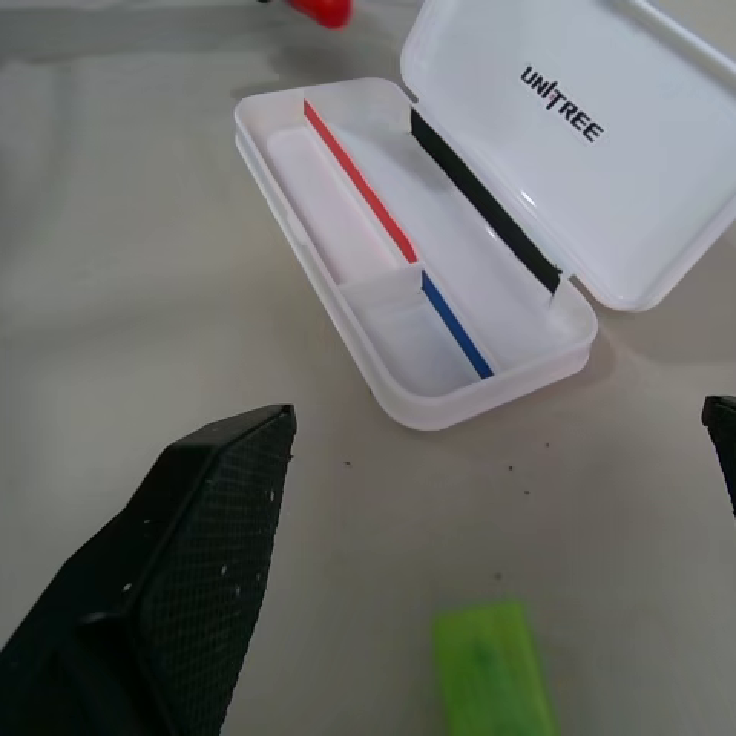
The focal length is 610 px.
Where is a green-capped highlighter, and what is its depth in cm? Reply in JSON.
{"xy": [491, 683], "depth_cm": 16.0}
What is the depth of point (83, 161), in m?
0.274
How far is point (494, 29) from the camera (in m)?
0.267
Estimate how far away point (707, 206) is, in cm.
20.4
